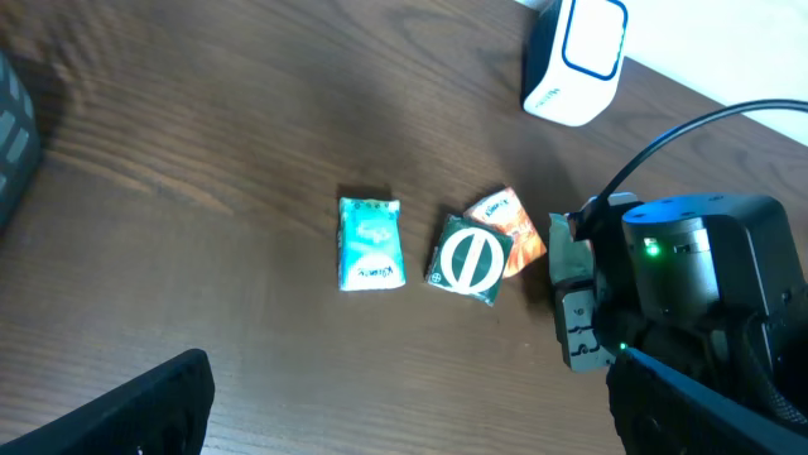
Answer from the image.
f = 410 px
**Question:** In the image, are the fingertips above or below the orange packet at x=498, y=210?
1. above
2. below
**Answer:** 2. below

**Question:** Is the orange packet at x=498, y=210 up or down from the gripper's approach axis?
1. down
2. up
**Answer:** 1. down

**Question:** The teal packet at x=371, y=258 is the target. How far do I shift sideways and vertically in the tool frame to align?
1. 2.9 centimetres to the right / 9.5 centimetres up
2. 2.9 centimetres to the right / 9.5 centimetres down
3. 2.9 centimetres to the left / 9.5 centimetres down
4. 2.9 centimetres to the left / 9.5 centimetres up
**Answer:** 3. 2.9 centimetres to the left / 9.5 centimetres down

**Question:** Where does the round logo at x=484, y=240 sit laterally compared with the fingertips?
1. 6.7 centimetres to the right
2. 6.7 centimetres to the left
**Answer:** 1. 6.7 centimetres to the right

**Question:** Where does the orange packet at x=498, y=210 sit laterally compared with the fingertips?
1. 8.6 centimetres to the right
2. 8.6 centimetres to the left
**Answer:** 1. 8.6 centimetres to the right

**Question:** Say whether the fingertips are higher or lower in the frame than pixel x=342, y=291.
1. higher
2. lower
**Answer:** 2. lower

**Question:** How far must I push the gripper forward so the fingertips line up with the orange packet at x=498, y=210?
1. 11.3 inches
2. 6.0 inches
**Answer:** 1. 11.3 inches

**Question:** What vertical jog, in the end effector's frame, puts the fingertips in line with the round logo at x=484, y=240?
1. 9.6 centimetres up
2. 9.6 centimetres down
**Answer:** 2. 9.6 centimetres down

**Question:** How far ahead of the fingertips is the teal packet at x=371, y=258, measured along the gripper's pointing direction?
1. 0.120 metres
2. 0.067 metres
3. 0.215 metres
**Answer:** 3. 0.215 metres

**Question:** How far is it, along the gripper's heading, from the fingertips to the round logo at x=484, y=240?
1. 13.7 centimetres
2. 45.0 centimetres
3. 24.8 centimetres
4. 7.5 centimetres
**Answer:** 3. 24.8 centimetres

